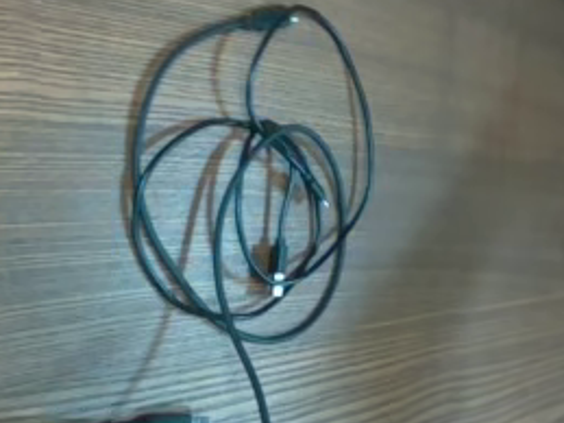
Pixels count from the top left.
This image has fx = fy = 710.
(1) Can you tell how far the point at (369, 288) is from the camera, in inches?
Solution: approximately 18.5 in
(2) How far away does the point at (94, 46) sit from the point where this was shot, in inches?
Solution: approximately 12.5 in
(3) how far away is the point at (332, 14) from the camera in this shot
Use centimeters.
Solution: approximately 43.9 cm
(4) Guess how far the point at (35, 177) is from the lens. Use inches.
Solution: approximately 11.7 in
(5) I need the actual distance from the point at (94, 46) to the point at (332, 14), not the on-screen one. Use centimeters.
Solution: approximately 17.1 cm
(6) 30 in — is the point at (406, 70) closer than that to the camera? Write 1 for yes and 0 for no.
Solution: 1
